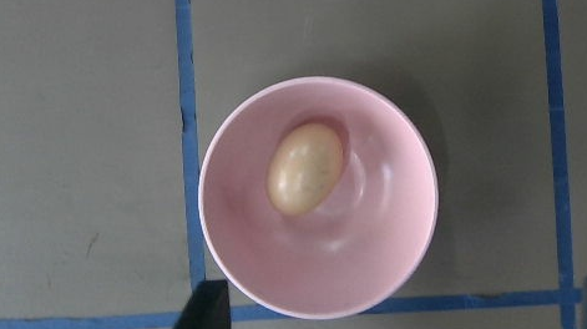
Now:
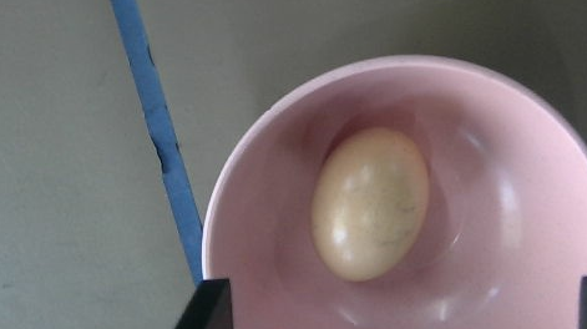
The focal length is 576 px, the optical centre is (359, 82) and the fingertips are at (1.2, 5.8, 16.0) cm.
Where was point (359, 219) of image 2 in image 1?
[295, 174]
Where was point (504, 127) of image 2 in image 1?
[392, 138]
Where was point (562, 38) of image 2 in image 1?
[443, 95]
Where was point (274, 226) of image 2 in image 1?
[245, 172]
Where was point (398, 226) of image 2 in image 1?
[317, 181]
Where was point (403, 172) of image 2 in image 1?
[327, 151]
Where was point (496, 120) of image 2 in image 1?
[389, 133]
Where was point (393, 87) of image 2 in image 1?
[333, 101]
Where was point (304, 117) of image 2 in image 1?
[276, 107]
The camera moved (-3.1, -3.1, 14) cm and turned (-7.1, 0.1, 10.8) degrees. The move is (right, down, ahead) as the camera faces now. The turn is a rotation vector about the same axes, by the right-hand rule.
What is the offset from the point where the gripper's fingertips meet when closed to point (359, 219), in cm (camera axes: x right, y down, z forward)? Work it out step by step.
Same point in image 1: (295, 174)
Lens distortion: small
Corrected for the turn = (295, 174) rotated by (7.1, -0.1, -10.8) degrees = (306, 113)
Parallax in y = 113 - 219 = -106 px
Pixels from centre = 113 - 82 = 31 px
Depth = (focal length * move down - pixels from centre * move ahead) / parallax = (576 * (-3.1) - 31 * 14) / (-106) = (-1785.6 - 434) / (-106) = -2219.6 / (-106) = 20.9 cm
Right of the camera = (x - centre x) * depth / focal length = (359 - 359) * 20.9 / 576 = 0.0 cm
Down from the camera = (y - centre y) * depth / focal length = (219 - 82) * 20.9 / 576 = 5.0 cm
From the fingertips = (right, down, depth) - fingertips = (0.0, 5.0, 20.9) - (1.2, 5.8, 16.0) = (-1.2, -0.8, 4.9) cm
Between the fingers? no
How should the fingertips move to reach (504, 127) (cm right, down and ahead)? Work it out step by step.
Same point in image 1: (392, 138)
Lens distortion: small
Corrected for the turn = (392, 138) rotated by (7.1, -0.1, -10.8) degrees = (394, 60)
Parallax in x = 394 - 504 = -110 px
Pixels from centre = 394 - 359 = 35 px
Depth = (focal length * move right - pixels from centre * move ahead) / parallax = (576 * (-3.1) - 35 * 14) / (-110) = (-1785.6 - 490) / (-110) = -2275.6 / (-110) = 20.7 cm
Right of the camera = (x - centre x) * depth / focal length = (504 - 359) * 20.7 / 576 = 5.2 cm
Down from the camera = (y - centre y) * depth / focal length = (127 - 82) * 20.7 / 576 = 1.6 cm
From the fingertips = (right, down, depth) - fingertips = (5.2, 1.6, 20.7) - (1.2, 5.8, 16.0) = (4.0, -4.2, 4.7) cm
Between the fingers? no
